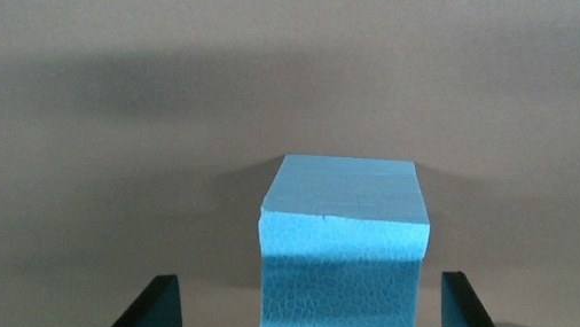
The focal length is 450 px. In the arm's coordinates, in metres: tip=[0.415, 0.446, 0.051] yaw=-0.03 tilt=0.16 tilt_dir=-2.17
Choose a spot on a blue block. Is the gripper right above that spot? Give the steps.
Blue block: at (344, 223)
Going straight down, the gripper lands at: (311, 282)
Offset right in the image ≈ 0.013 m
Offset up in the image ≈ 0.030 m
Image right, in the arm's axes = (cos(yaw), sin(yaw)) = (cos(-0.03), sin(-0.03)) = (1.000, -0.030)
Image up, in the arm's axes = (-sin(yaw), cos(yaw)) = (0.030, 1.000)
Move = offset right × image right + offset up × image up = 0.013 × (1.000, -0.030) + 0.030 × (0.030, 1.000) = (0.014, 0.030) m
Goal = tip + move = (0.415, 0.446) + (0.014, 0.030) = (0.429, 0.476) m
Distance to move = √(0.014² + 0.030²) = 0.033 m
Lined up (within 0.02 m)? 0.033 ≥ 0.02, so no
